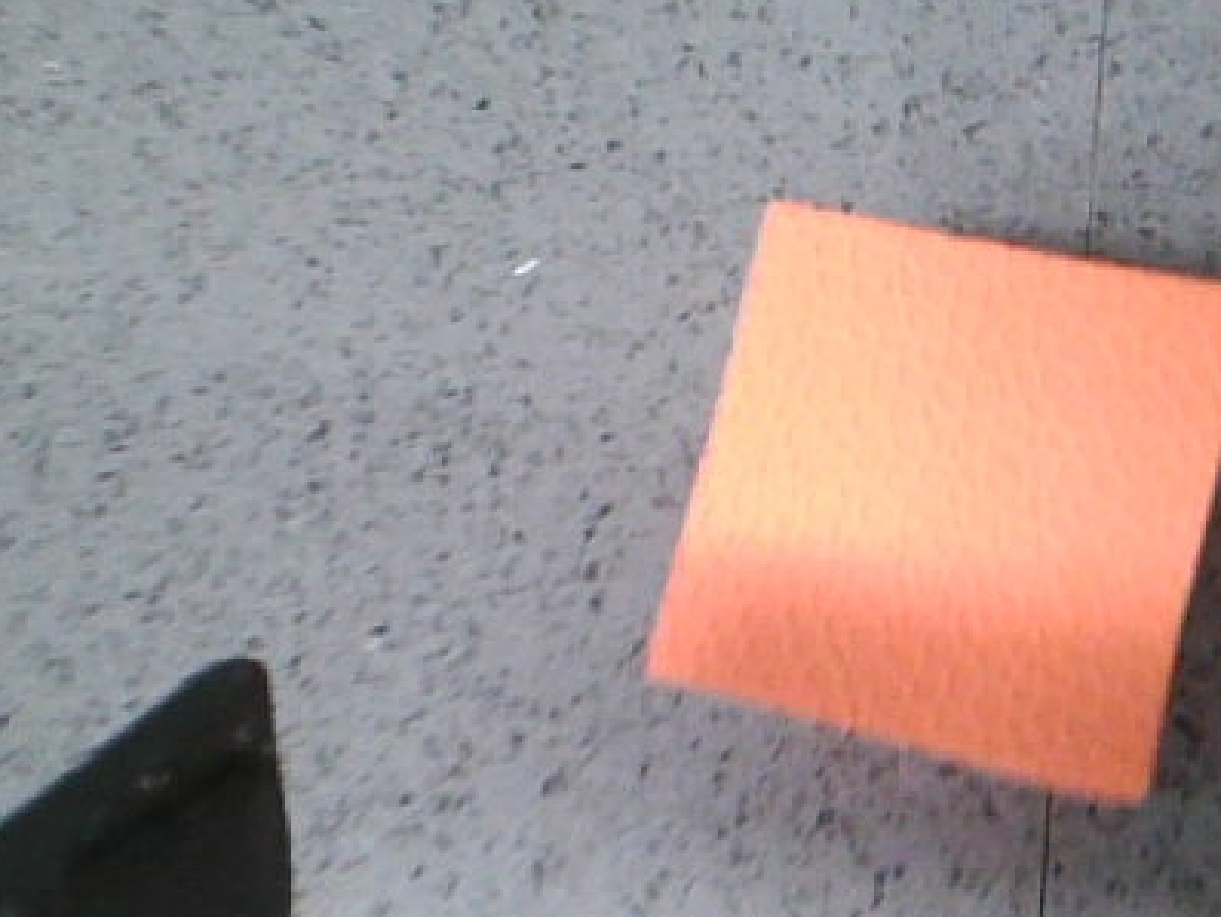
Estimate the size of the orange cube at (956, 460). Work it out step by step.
Physical span ~ 5.8 cm
Opposite edges: (895, 739), (1004, 245)
Span in the image = sqrt((1004 - 895)**2 + (739 - 245)**2) = 506 px
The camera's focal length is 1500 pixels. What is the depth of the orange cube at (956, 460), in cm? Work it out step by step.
Depth = focal length * physical span / span in the image = 1500 * 5.8 / 506 = 17.2 cm
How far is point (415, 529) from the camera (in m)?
0.24
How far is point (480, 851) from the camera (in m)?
0.23
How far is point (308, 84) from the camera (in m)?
0.27
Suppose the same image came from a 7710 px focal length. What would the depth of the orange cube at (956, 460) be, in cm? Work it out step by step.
Depth = focal length * physical span / span in the image = 7710 * 5.8 / 506 = 88.4 cm
